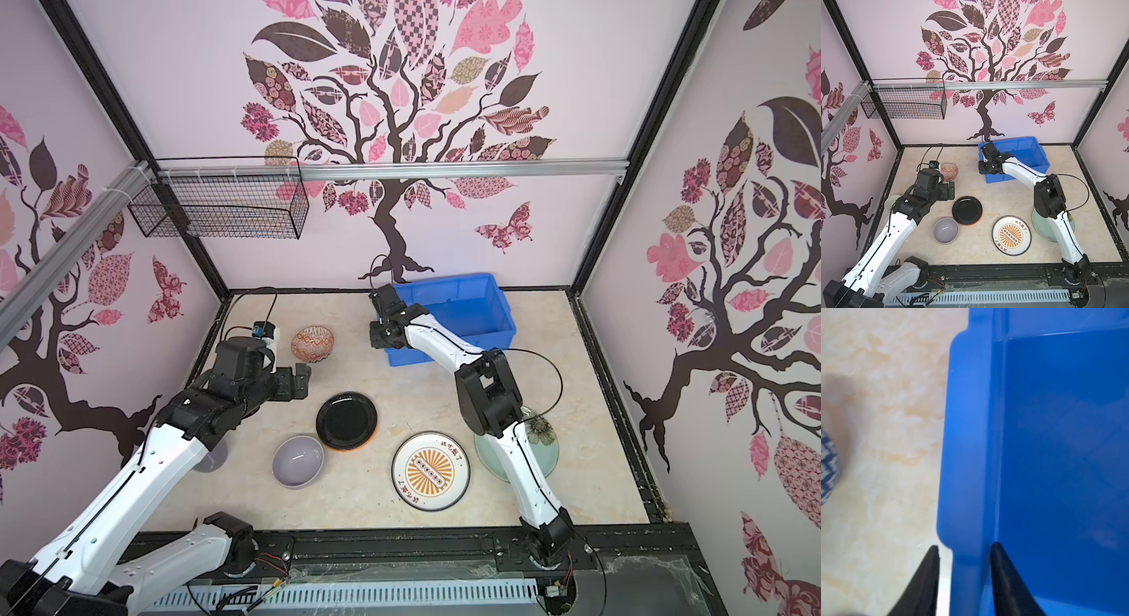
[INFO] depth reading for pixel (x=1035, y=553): 14.7 cm
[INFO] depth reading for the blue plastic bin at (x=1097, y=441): 14.4 cm
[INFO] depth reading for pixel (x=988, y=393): 7.8 cm
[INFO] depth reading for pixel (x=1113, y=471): 14.1 cm
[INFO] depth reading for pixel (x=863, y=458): 19.2 cm
